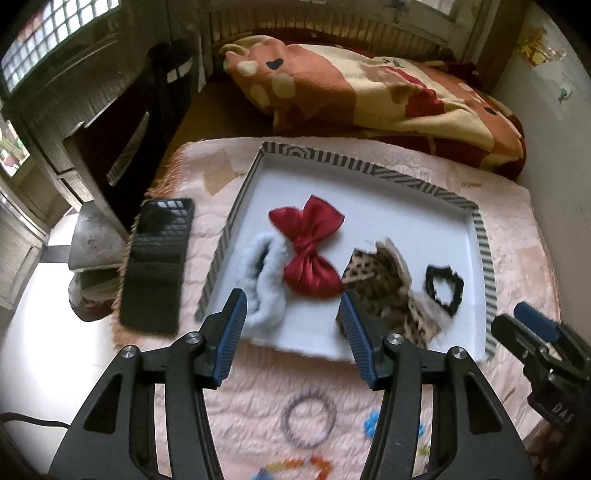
> What distance is point (285, 153) from the camera at? In m, please.
0.275 m.
> Which one is closer up, point (434, 167) or point (330, 268)?
Point (330, 268).
> What depth would a depth sensor at the camera report for point (401, 119)? In m, please.
0.281 m.
